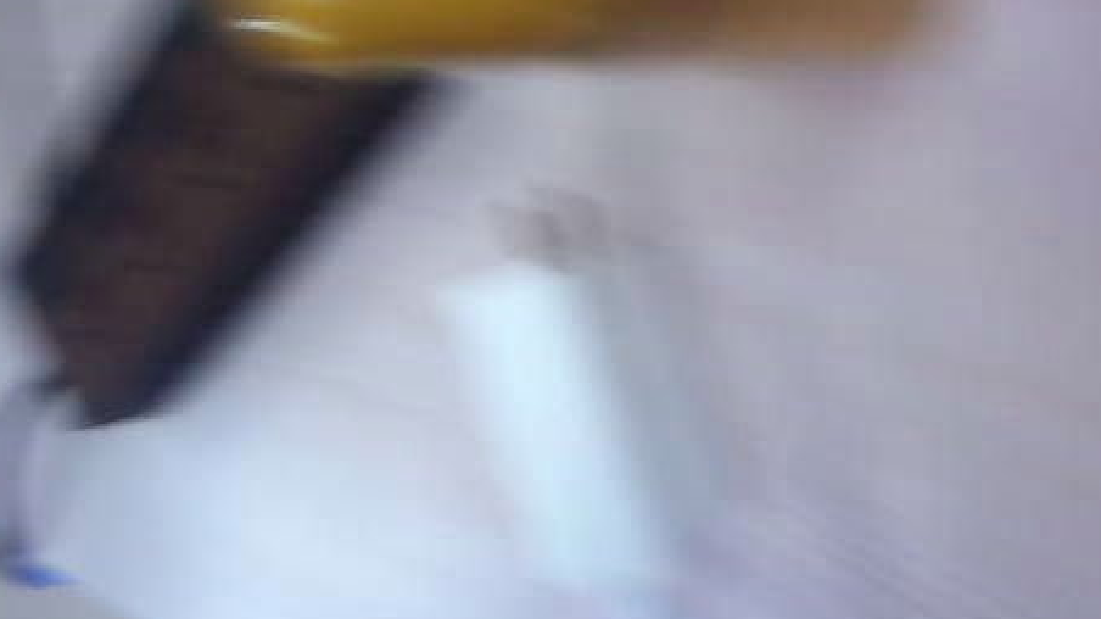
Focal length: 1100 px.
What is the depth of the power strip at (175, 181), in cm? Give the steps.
Actual span ≈ 6.9 cm
Edges: (104, 121), (279, 269)
Span in the image = √((279 - 104)² + (269 - 121)²) = 229 px
Depth = focal length × actual span / span in the image = 1100 × 6.9 / 229 = 33.1 cm
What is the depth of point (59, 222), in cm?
36.2
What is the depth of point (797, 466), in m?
0.249
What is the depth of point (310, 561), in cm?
35.8
